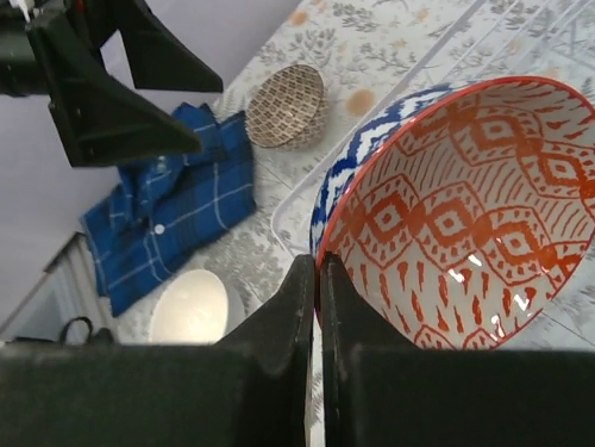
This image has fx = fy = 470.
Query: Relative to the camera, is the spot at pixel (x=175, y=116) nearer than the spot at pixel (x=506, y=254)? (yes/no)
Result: no
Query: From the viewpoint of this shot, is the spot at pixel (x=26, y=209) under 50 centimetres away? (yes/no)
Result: no
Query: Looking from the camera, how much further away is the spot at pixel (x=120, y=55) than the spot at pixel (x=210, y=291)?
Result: Approximately 13.6 centimetres.
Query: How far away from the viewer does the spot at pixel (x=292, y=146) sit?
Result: Somewhere near 54.9 centimetres.
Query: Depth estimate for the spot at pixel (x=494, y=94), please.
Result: 16.1 centimetres.
